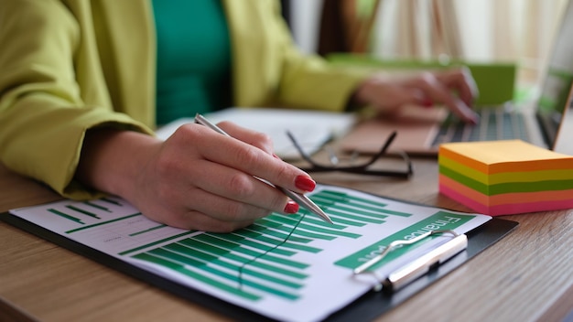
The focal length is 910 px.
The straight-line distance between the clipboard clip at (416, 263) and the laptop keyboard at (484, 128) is 0.49 m.
